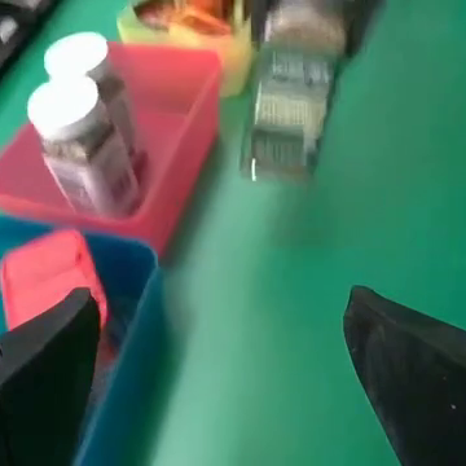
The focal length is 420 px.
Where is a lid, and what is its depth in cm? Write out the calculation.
Position in the image: (77, 57)
Edges: (44, 56), (108, 56)
Apparent size = 108 − 44 = 64 px
Physical size ≈ 4.7 cm
Depth = focal length × physical size / apparent size = 420 × 4.7 / 64 = 30.8 cm
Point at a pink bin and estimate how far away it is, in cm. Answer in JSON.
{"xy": [171, 75], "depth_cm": 40.3}
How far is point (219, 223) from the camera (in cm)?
33.5
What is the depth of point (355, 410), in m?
0.24
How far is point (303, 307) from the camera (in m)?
0.28
